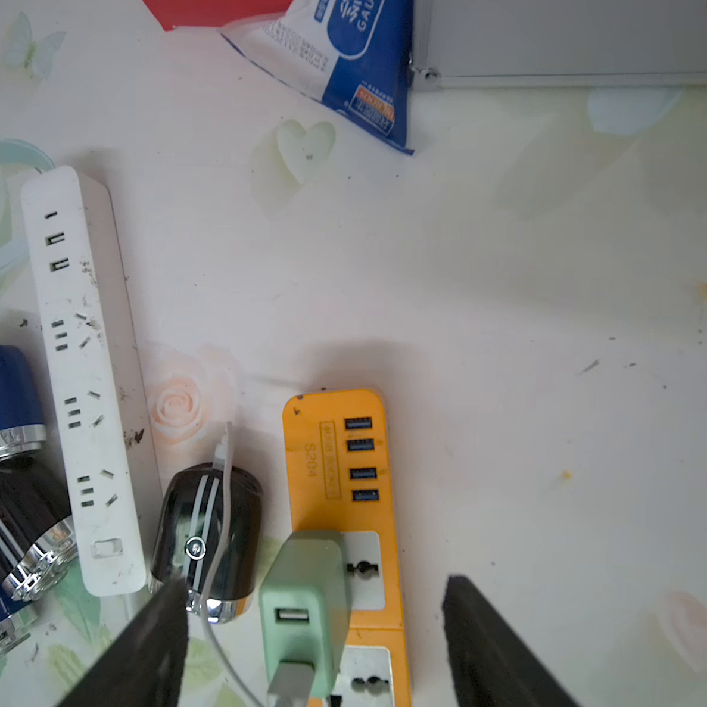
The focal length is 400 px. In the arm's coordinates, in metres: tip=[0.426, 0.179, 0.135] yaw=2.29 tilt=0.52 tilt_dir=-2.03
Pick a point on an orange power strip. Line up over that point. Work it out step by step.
Orange power strip: at (329, 463)
Spot straight below the gripper: (362, 482)
Error right in the image ≈ -0.015 m
Error up in the image ≈ 0.008 m
Image right, in the arm's axes = (cos(yaw), sin(yaw)) = (cos(2.29), sin(2.29)) = (-0.659, 0.752)
Image up, in the arm's axes = (-sin(yaw), cos(yaw)) = (-0.752, -0.659)
Move = error right × image right + error up × image up = -0.015 × (-0.659, 0.752) + 0.008 × (-0.752, -0.659) = (0.004, -0.017) m
New position = tip + move = (0.426, 0.179) + (0.004, -0.017) = (0.430, 0.162) m
Length of the move = √(0.004² + (-0.017)²) = 0.017 m
Lined up already (within 0.02 m)? 0.017 < 0.02, so yes
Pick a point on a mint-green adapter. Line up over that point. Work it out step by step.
Mint-green adapter: at (305, 586)
Spot straight below the gripper: (362, 482)
Error right in the image ≈ -0.015 m
Error up in the image ≈ -0.024 m
Image right, in the arm's axes = (cos(yaw), sin(yaw)) = (cos(2.29), sin(2.29)) = (-0.659, 0.752)
Image up, in the arm's axes = (-sin(yaw), cos(yaw)) = (-0.752, -0.659)
Move = error right × image right + error up × image up = -0.015 × (-0.659, 0.752) + (-0.024) × (-0.752, -0.659) = (0.028, 0.005) m
New position = tip + move = (0.426, 0.179) + (0.028, 0.005) = (0.454, 0.184) m
Length of the move = √(0.028² + 0.005²) = 0.028 m
Lined up already (within 0.02 m)? 0.028 ≥ 0.02, so no
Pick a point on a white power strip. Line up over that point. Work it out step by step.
White power strip: at (83, 376)
Spot straight below the gripper: (362, 482)
Error right in the image ≈ -0.158 m
Error up in the image ≈ 0.045 m
Image right, in the arm's axes = (cos(yaw), sin(yaw)) = (cos(2.29), sin(2.29)) = (-0.659, 0.752)
Image up, in the arm's axes = (-sin(yaw), cos(yaw)) = (-0.752, -0.659)
Move = error right × image right + error up × image up = -0.158 × (-0.659, 0.752) + 0.045 × (-0.752, -0.659) = (0.070, -0.148) m
New position = tip + move = (0.426, 0.179) + (0.070, -0.148) = (0.496, 0.031) m
Length of the move = √(0.070² + (-0.148)²) = 0.164 m
Lined up already (within 0.02 m)? 0.164 ≥ 0.02, so no
